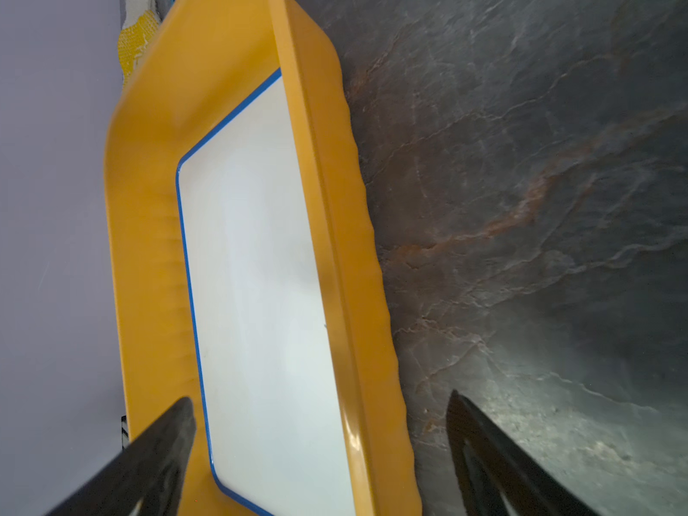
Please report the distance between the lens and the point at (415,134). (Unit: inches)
6.1 inches

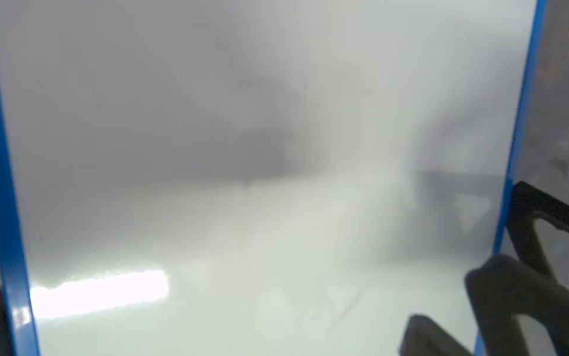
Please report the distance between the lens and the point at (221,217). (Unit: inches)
4.7 inches

